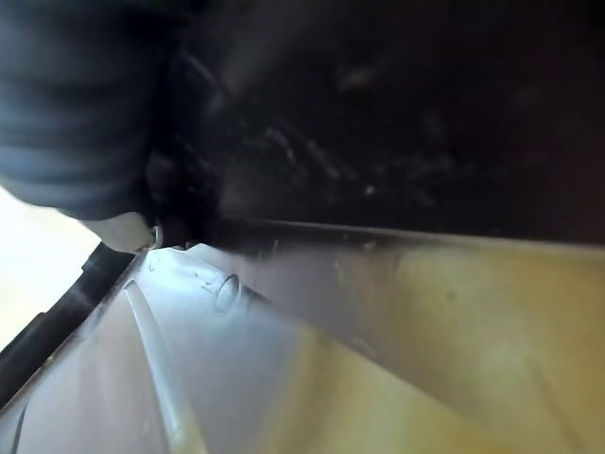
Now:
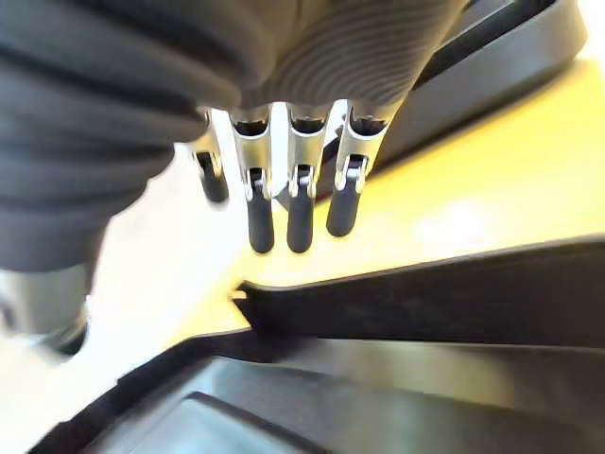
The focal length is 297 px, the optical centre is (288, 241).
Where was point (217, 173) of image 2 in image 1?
moved
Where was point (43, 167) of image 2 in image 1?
moved
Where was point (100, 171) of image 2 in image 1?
on the gripper
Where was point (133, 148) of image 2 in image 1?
on the gripper
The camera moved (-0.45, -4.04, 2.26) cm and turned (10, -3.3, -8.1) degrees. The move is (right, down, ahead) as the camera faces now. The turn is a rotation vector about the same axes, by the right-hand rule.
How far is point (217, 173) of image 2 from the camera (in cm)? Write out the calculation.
In image 1: it moved, so can't triangulate
Estimated depth ≈ 14.3 cm
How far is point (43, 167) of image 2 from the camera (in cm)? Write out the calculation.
In image 1: it moved, so can't triangulate
Estimated depth ≈ 5.6 cm
